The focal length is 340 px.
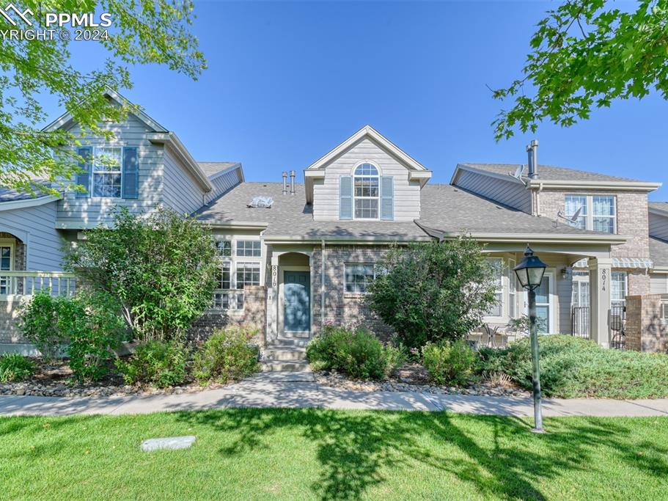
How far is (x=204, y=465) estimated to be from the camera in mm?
3545

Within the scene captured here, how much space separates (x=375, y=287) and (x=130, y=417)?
5613 mm

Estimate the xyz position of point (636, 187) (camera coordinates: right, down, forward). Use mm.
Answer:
(11361, -2366, 12385)

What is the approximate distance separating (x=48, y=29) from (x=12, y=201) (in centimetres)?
453

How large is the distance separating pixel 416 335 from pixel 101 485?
258 inches

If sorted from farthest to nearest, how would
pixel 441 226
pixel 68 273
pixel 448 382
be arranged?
pixel 441 226 > pixel 68 273 > pixel 448 382

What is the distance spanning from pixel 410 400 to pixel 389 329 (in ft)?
14.4

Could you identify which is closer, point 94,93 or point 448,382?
point 448,382

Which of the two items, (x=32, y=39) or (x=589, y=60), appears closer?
(x=589, y=60)

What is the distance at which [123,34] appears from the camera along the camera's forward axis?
342 inches

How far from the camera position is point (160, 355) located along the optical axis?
6.35 metres

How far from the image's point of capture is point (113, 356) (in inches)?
274

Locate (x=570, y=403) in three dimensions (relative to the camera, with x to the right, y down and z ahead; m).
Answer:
(4.05, 2.61, 5.67)

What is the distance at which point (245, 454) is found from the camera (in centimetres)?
379

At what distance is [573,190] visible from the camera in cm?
1252

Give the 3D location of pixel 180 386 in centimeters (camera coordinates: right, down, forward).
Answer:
(-295, 262, 654)

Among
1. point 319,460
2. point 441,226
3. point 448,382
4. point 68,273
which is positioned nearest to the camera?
point 319,460

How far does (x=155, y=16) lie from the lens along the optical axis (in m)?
8.70

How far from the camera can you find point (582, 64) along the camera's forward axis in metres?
3.88

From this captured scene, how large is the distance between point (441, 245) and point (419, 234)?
6.80 ft

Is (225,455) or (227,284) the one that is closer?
(225,455)

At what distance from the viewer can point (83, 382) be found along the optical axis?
647cm

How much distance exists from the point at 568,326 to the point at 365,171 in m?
9.03
